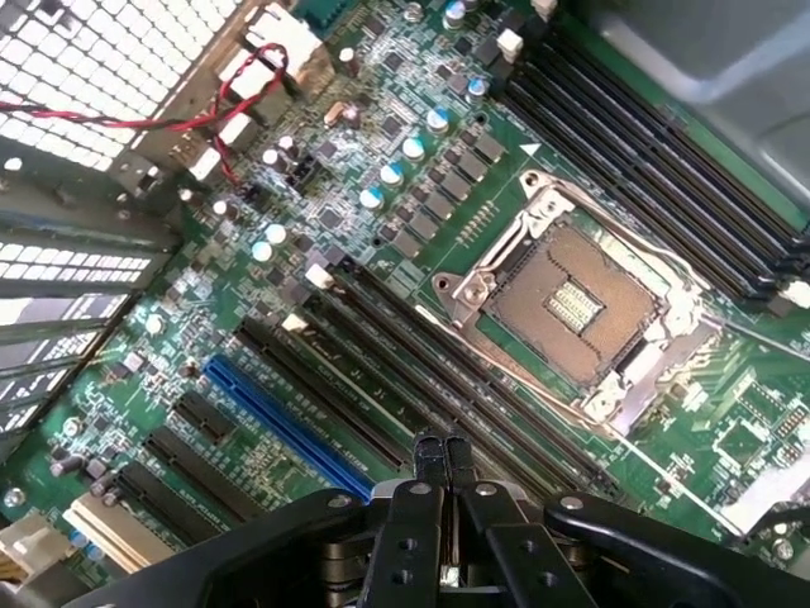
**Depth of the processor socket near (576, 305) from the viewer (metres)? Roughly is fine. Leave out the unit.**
0.21

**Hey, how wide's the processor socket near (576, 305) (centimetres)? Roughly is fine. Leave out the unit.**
6

